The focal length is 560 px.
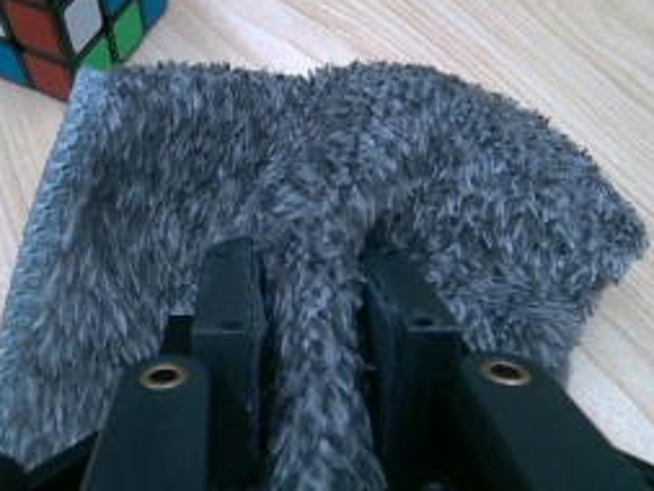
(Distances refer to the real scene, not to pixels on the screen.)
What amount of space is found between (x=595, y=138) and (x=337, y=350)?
0.151 m

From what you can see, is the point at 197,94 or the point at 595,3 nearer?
the point at 197,94

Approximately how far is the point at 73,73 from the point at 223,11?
66 mm

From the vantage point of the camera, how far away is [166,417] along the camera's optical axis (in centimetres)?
5.9

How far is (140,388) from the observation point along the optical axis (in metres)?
0.063

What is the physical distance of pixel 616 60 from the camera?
8.46 inches

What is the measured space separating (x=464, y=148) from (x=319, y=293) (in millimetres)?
47

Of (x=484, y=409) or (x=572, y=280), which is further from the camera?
(x=572, y=280)

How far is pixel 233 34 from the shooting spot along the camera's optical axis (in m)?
0.194

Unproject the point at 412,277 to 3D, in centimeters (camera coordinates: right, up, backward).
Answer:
(1.2, -0.5, -8.6)

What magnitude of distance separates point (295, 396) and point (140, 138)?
0.192 feet

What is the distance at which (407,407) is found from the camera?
7.6 cm

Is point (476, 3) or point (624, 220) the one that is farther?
point (476, 3)

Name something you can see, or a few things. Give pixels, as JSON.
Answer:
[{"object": "grey fuzzy cloth", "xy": [352, 166]}]

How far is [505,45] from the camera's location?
21.0cm

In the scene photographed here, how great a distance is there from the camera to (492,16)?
0.218 metres

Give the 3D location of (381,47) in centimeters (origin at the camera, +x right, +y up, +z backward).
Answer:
(1.8, 6.9, -20.1)

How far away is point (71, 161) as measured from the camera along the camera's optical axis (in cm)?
9.5
